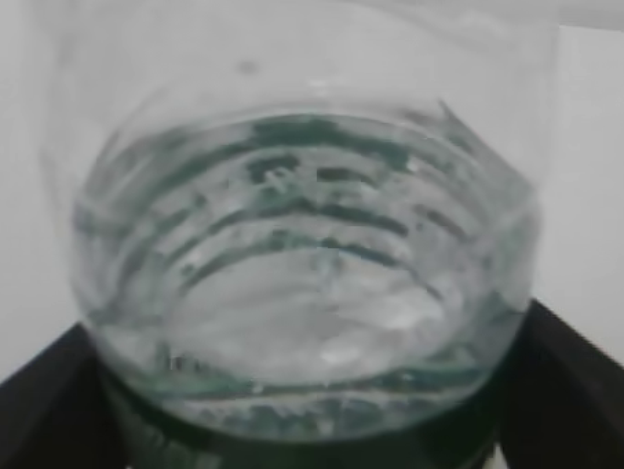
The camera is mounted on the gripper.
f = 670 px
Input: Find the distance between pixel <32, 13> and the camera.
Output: Depth: 37.1 cm.
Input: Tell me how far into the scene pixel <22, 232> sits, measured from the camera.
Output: 22.8 cm, roughly.
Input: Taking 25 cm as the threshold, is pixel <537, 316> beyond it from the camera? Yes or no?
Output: No.
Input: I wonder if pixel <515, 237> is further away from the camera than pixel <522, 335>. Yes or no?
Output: Yes.
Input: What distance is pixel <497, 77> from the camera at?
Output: That's 30.4 cm.
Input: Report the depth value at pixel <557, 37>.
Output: Its depth is about 32.5 cm.
